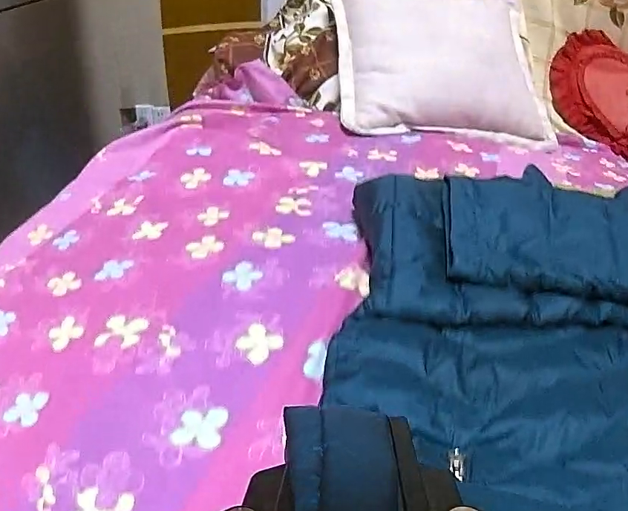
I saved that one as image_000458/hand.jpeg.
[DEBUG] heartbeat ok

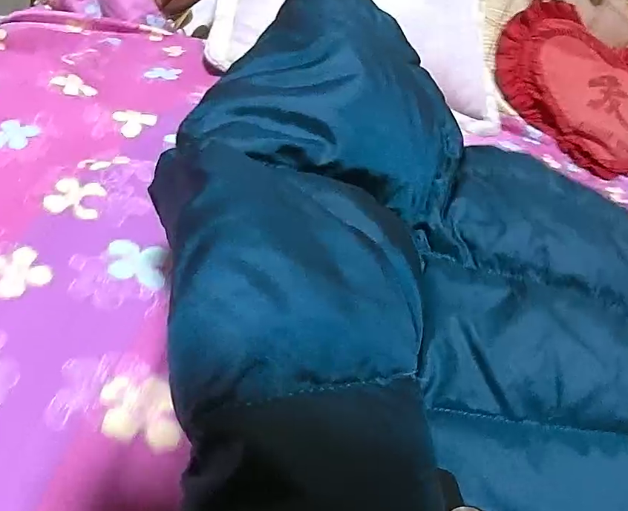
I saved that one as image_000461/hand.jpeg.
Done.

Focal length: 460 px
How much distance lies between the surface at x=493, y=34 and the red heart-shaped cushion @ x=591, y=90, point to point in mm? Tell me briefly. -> Straight line: 218 mm.
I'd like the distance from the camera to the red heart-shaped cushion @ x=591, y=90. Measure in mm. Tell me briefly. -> 724 mm or so.
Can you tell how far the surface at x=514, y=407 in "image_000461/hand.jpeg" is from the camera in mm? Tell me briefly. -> The camera is 152 mm from the surface at x=514, y=407 in "image_000461/hand.jpeg".
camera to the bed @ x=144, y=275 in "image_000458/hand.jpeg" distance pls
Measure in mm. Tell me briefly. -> It's about 430 mm away.
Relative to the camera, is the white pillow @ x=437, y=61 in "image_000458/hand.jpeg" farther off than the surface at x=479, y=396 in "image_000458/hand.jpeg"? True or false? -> True
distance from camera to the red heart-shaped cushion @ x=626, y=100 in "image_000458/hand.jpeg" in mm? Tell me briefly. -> Maybe 837 mm.
